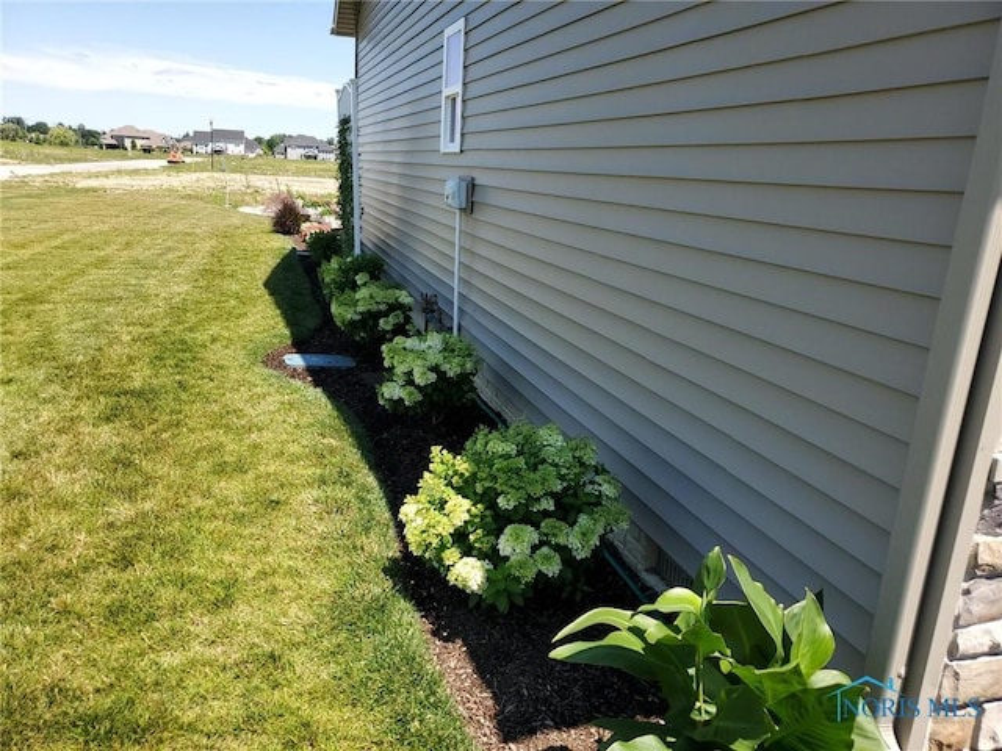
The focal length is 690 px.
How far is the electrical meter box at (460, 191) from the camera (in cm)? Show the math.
Edges: (458, 176), (458, 210)
Actual size ≈ 26.7 cm
Apparent size = 210 - 176 = 34 px
Distance from the camera = focal length * actual size / apparent size = 690 * 26.7 / 34 = 541.9 cm
